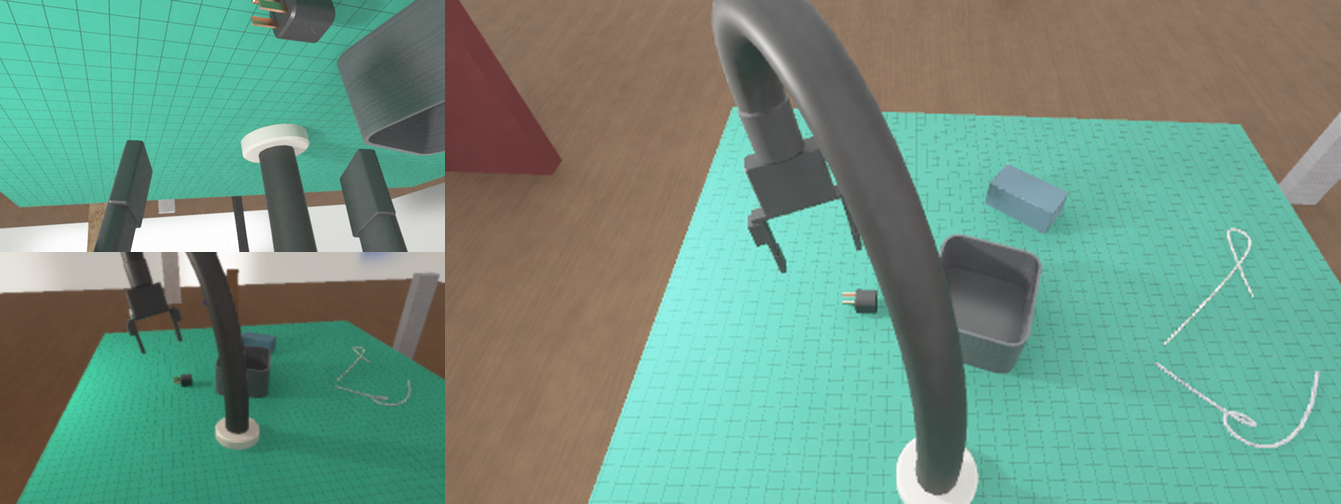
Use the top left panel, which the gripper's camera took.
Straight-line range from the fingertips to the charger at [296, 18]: 9.5 cm.
